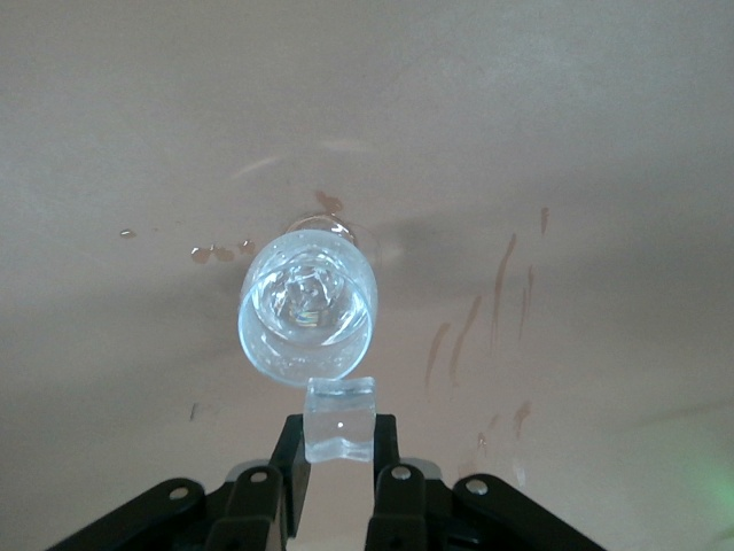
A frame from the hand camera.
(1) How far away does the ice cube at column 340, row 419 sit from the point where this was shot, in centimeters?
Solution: about 14.7 centimeters
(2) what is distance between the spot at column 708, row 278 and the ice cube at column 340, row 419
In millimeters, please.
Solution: about 446 millimeters
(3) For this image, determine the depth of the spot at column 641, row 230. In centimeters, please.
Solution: about 41.4 centimeters
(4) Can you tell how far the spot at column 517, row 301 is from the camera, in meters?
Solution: about 0.423 meters
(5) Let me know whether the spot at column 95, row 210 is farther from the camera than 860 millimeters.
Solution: no
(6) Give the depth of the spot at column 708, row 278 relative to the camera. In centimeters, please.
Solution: about 43.0 centimeters
